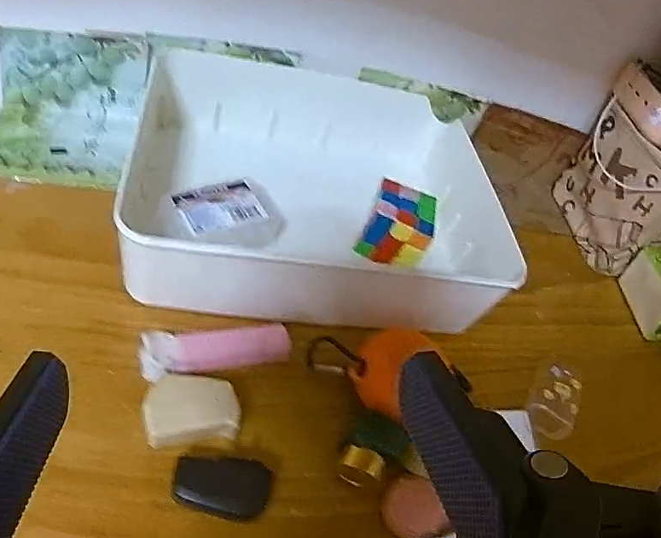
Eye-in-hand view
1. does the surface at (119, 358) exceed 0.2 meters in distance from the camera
Yes.
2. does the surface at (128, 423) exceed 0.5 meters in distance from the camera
No.
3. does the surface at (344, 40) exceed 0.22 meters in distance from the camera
Yes.
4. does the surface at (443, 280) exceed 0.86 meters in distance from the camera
No.
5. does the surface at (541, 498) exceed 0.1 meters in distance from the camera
No.
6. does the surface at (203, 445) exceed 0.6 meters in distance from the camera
No.
